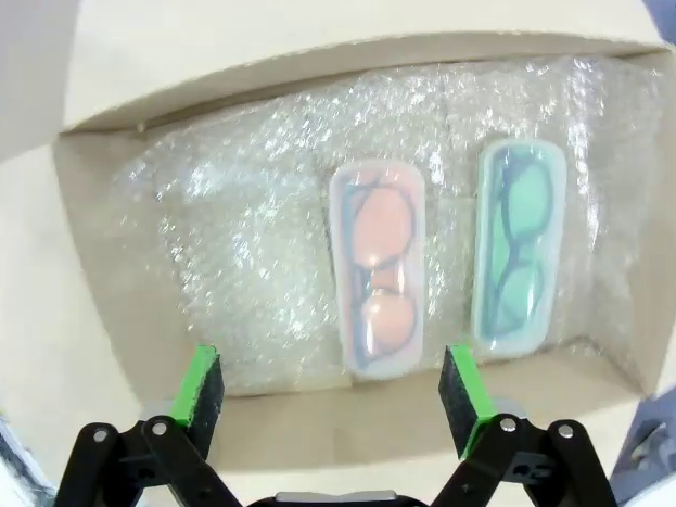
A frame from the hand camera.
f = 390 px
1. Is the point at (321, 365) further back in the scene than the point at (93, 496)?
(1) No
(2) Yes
(2) Yes
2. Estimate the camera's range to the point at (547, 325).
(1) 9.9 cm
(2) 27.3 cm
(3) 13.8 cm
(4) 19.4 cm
(2) 27.3 cm
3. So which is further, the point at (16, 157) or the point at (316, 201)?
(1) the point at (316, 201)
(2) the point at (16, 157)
(1) the point at (316, 201)
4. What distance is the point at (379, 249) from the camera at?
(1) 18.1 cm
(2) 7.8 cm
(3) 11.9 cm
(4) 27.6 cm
(4) 27.6 cm
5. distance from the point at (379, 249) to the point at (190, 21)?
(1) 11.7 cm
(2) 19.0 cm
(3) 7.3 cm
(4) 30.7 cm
(2) 19.0 cm
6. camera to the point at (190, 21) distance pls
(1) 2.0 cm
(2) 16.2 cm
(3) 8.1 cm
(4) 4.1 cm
(2) 16.2 cm
